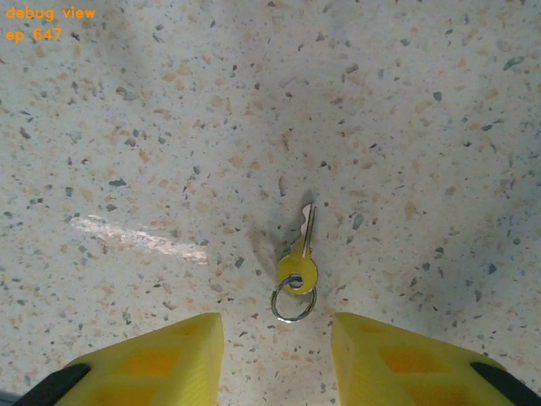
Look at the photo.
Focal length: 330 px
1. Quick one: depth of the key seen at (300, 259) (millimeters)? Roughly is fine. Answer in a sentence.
The key seen at (300, 259) sits 108 mm from the camera.
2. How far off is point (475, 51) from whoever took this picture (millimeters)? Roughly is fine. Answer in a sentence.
Looking through the camera, point (475, 51) is about 92 mm away.
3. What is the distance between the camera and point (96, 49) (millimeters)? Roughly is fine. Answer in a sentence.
Along the camera's viewing axis, point (96, 49) is 99 mm out.
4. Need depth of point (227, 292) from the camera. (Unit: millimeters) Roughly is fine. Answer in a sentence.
The distance from the camera to point (227, 292) is 116 mm.
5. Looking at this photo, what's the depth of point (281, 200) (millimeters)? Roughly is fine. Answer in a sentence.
Seen from the camera, point (281, 200) lies at a depth of 107 mm.
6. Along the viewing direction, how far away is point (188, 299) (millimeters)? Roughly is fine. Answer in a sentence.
From where the picture was taken, point (188, 299) is about 118 mm away.
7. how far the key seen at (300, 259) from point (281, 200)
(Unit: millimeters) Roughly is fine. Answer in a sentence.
The direct distance between the key seen at (300, 259) and point (281, 200) works out to 20 mm.
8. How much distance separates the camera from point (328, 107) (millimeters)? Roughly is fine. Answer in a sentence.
The distance from the camera to point (328, 107) is 98 mm.
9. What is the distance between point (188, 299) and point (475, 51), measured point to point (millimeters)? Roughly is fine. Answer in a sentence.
Measured in 3D, the distance from point (188, 299) to point (475, 51) is 119 mm.
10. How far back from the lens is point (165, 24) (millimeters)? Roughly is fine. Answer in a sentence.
From the viewpoint of this photo, point (165, 24) is 96 mm away.
